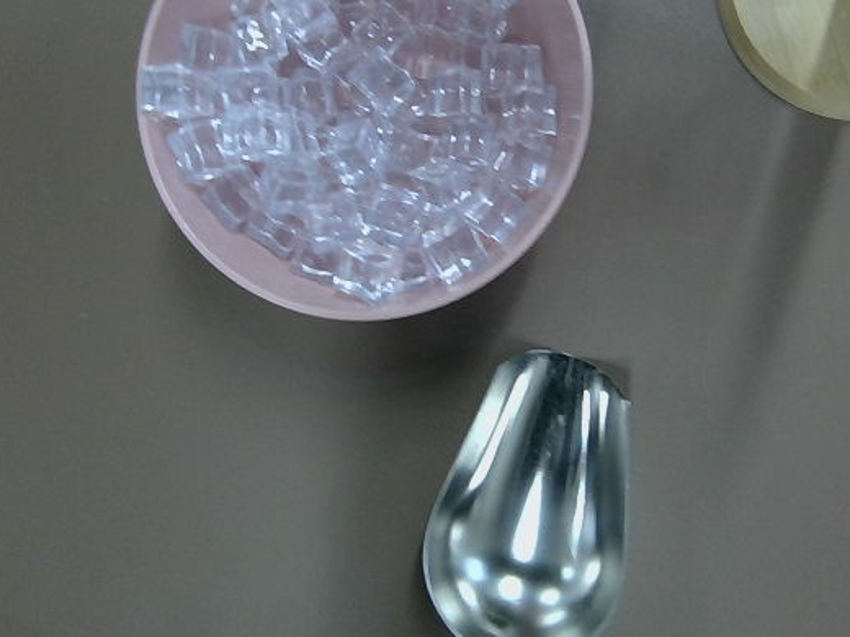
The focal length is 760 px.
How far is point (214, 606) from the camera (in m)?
0.422
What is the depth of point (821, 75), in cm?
39.7
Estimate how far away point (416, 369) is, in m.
0.418
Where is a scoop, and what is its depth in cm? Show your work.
Position in the image: (525, 531)
Edges: (442, 491), (625, 497)
Apparent span = √((625 - 442)² + (497 - 491)²) = 183 px
Real span ≈ 9.4 cm
Distance from the camera = focal length × real span / apparent span = 760 × 9.4 / 183 = 39.0 cm
